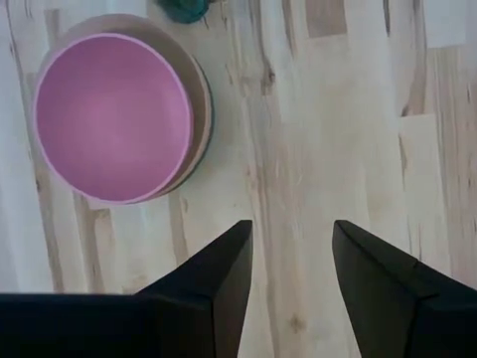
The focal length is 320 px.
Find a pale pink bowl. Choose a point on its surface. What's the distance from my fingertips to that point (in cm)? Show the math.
Where the fingertips would meet: pixel (291, 238), depth ≈ 11.0 cm
Pale pink bowl: pixel (113, 109), depth ≈ 29.4 cm
Ahead = object depth − fingertip depth = 29.4 − 11.0 = 18.4 cm
Right of the fingertips ≈ -14.6 cm
Down from the fingertips ≈ -8.5 cm
Total distance = √(ahead² + right² + down²) = √(18.4² + (-14.6)² + (-8.5)²) = 25.0 cm
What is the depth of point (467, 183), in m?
0.373
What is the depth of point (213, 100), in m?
0.379
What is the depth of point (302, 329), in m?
0.391
